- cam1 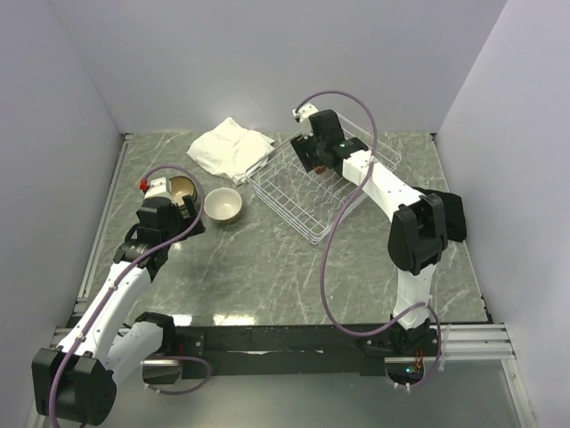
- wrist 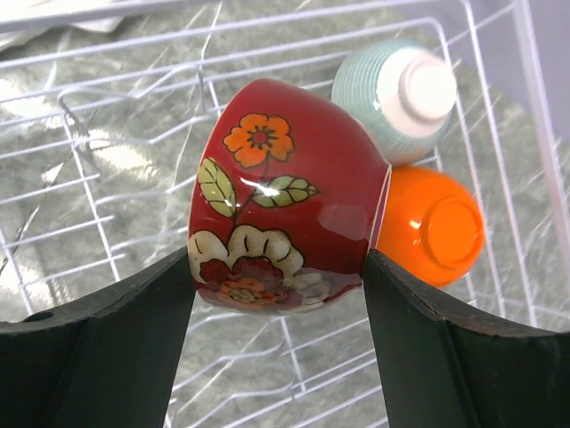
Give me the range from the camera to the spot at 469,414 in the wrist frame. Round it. In camera coordinates, the spot at 469,414 in the wrist frame has a depth of 6 cm.
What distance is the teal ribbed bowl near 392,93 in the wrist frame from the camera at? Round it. The depth of the teal ribbed bowl near 392,93 in the wrist frame is 27 cm.
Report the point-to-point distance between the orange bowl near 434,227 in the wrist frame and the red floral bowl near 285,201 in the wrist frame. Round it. Measured in 3D, the distance from the orange bowl near 434,227 in the wrist frame to the red floral bowl near 285,201 in the wrist frame is 18 cm.
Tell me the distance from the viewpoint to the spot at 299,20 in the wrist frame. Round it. The camera sees the spot at 299,20 in the wrist frame at a depth of 32 cm.
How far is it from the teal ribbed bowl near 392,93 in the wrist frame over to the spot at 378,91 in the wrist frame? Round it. The distance of the teal ribbed bowl near 392,93 in the wrist frame from the spot at 378,91 in the wrist frame is about 1 cm.
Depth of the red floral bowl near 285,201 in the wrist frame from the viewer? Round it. The camera sees the red floral bowl near 285,201 in the wrist frame at a depth of 12 cm.
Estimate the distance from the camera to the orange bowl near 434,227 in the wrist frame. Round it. Relative to the camera, the orange bowl near 434,227 in the wrist frame sits at a depth of 27 cm.
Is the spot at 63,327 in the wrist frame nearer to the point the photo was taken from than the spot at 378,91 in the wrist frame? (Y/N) Y
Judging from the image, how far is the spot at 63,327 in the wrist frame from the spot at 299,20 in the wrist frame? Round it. The distance of the spot at 63,327 in the wrist frame from the spot at 299,20 in the wrist frame is about 32 cm.
